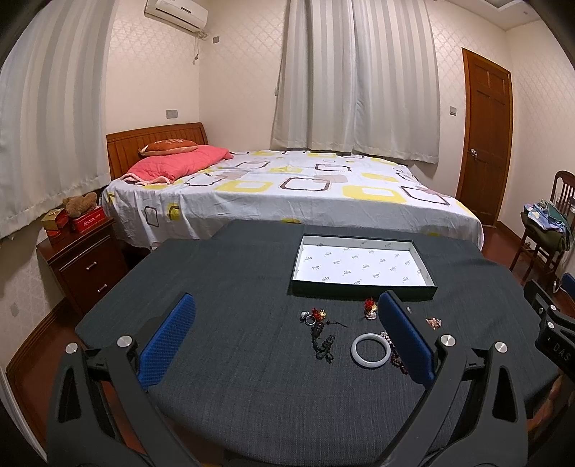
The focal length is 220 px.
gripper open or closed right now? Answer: Open
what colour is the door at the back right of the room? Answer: The door is brown.
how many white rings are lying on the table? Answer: One
Looking from the camera, how much further away is the surface at (435, 127) than the dark cloth table at (234, 280)? I need it in inches. Tell me briefly. Answer: Roughly 45.1 in farther from the camera.
